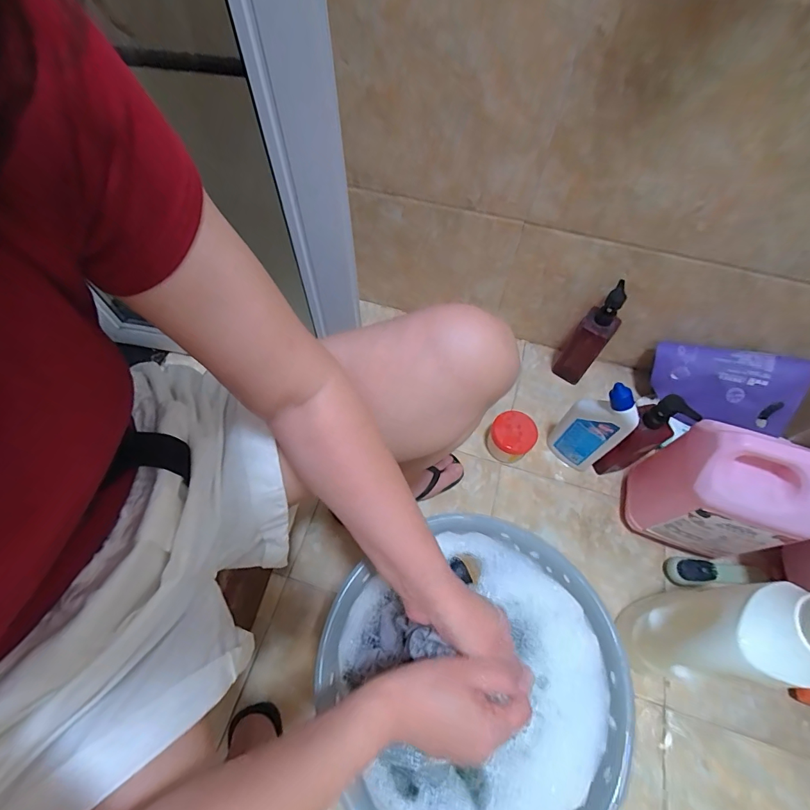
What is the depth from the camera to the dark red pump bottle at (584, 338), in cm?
65.6
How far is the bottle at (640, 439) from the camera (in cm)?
59.9
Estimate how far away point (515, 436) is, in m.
0.647
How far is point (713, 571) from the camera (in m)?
0.579
